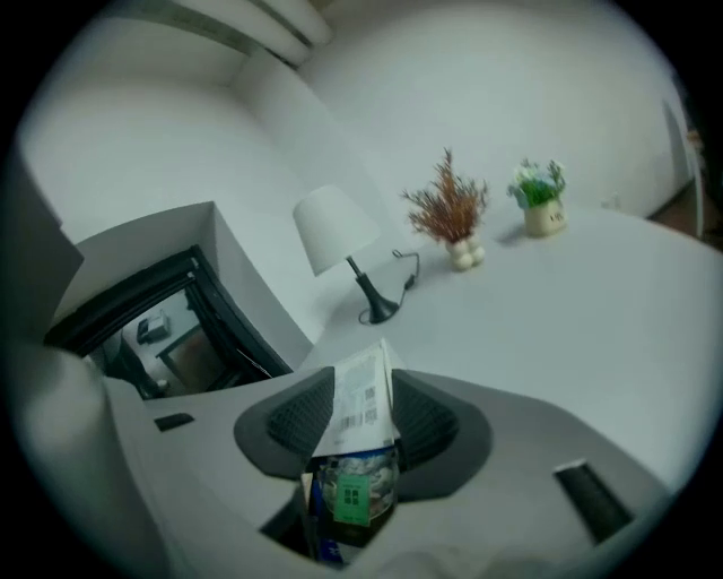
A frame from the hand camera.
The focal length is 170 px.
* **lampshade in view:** yes
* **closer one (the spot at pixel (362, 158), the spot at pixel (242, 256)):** spot at pixel (242, 256)
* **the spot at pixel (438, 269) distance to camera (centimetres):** 52.0
